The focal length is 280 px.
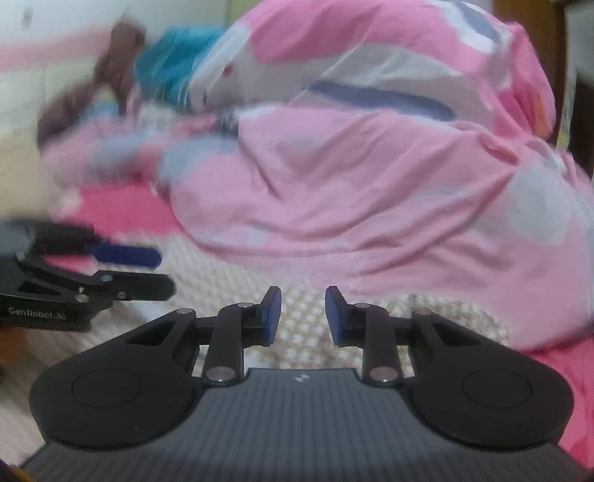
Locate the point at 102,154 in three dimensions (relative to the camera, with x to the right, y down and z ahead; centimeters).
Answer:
(-47.2, -18.7, 51.1)

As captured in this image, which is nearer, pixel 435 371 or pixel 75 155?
pixel 435 371

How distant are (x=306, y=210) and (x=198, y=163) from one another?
213mm

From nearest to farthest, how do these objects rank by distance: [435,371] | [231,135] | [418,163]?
[435,371], [418,163], [231,135]

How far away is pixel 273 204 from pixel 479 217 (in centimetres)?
23.3

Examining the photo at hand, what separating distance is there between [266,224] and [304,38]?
0.32m

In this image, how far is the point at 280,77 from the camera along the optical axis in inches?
16.86

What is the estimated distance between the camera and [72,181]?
1.607 ft

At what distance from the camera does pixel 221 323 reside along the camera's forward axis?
0.262ft

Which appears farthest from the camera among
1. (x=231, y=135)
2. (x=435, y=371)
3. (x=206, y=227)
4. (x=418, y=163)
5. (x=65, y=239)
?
(x=231, y=135)

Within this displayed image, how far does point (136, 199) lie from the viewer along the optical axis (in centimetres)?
46.8

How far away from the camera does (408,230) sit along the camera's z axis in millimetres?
250

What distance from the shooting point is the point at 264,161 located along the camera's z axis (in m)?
0.38

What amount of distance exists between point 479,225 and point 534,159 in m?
0.11

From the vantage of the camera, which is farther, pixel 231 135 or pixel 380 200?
pixel 231 135

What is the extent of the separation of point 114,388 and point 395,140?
307mm

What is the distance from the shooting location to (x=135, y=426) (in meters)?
0.04

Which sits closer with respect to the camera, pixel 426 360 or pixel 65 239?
pixel 426 360

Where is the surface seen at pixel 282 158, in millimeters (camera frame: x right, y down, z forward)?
(-28, -102, 368)

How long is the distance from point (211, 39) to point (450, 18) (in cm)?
52.9

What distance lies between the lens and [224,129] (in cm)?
44.6

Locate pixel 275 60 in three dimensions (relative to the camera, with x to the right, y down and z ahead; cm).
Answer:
(-4.8, -30.6, 42.1)

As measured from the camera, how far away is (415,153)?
0.881 ft
